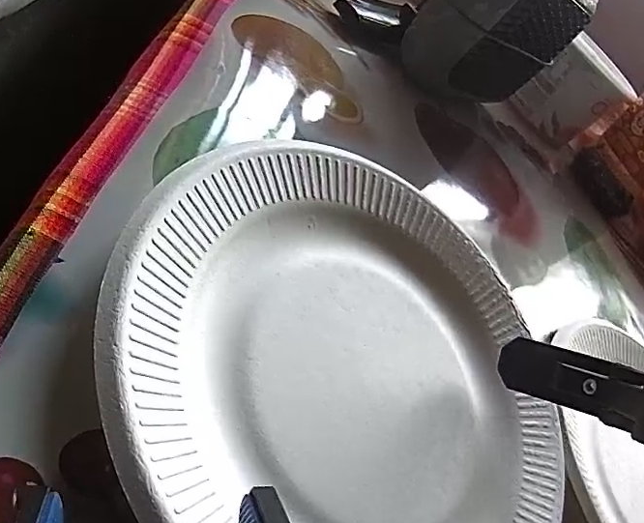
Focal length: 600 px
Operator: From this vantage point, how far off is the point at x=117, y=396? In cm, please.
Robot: 12.2 centimeters
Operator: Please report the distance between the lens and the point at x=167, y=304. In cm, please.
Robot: 14.8 centimeters
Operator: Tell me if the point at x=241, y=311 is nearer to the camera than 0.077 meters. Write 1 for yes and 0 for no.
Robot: 0
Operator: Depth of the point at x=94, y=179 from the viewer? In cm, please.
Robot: 17.8 centimeters
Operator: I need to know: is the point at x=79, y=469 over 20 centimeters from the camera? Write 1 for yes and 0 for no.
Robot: 0
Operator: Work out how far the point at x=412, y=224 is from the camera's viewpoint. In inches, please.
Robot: 8.9 inches
